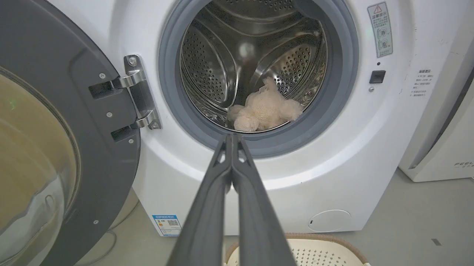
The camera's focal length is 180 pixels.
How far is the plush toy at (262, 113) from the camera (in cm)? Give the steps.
Real size ~ 14.4 cm
Endpoints: (241, 131), (283, 96)
Size in the image = sqrt((283 - 241)**2 + (131 - 96)**2) = 55 px
Depth = focal length * real size / size in the image = 180 * 14.4 / 55 = 47.1 cm
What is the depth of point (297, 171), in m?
0.417
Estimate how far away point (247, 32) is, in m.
0.609
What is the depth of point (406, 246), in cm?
49.0
